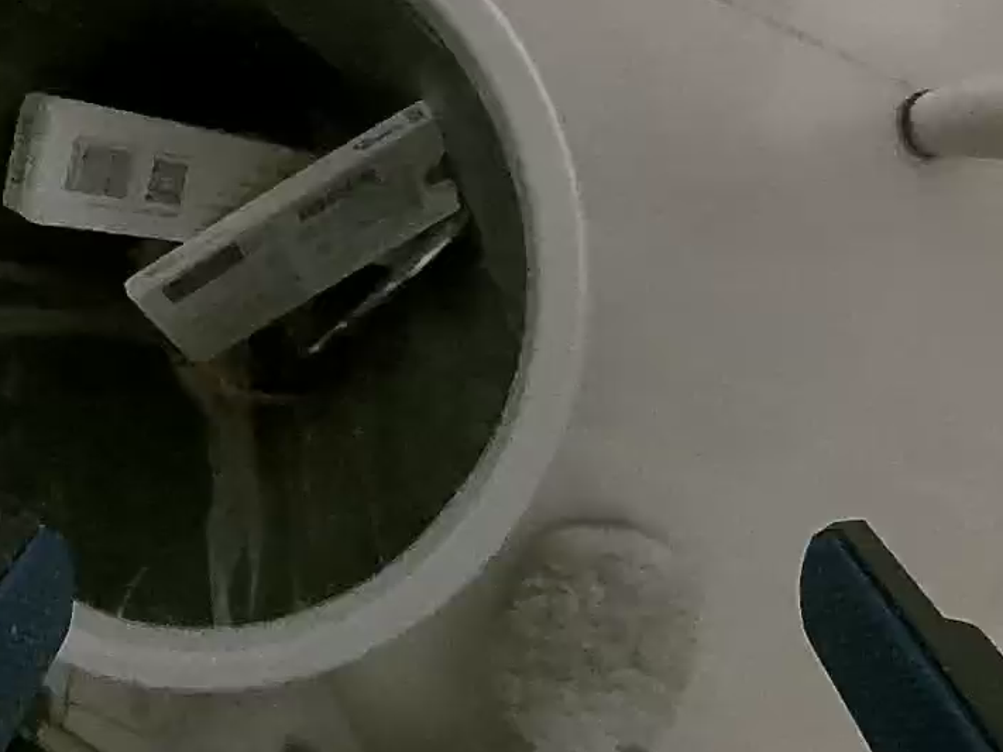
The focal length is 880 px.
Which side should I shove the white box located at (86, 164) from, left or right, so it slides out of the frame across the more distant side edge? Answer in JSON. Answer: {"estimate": "left"}
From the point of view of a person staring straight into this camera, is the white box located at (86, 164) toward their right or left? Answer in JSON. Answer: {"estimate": "right"}
